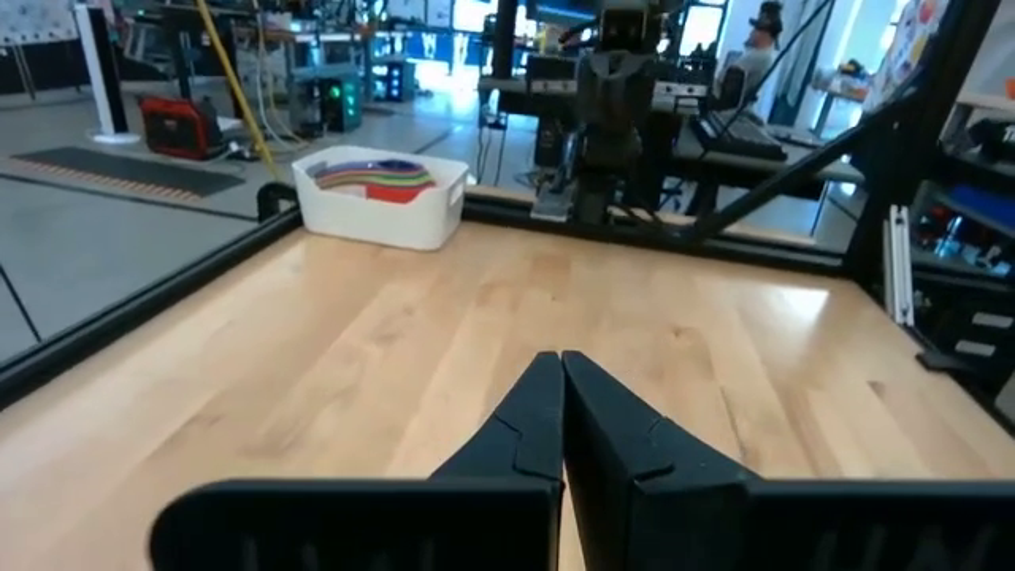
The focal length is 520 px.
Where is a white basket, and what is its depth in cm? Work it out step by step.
Position in the image: (414, 224)
Endpoints: (296, 183), (460, 209)
Span in pixels = √((460 − 296)² + (209 − 183)²) = 166 px
Actual span ≈ 19.9 cm
Distance = focal length × actual span ÷ span in pixels = 520 × 19.9 ÷ 166 = 62.3 cm
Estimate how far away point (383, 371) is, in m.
0.41
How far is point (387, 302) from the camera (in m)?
0.51
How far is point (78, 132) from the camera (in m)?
3.87
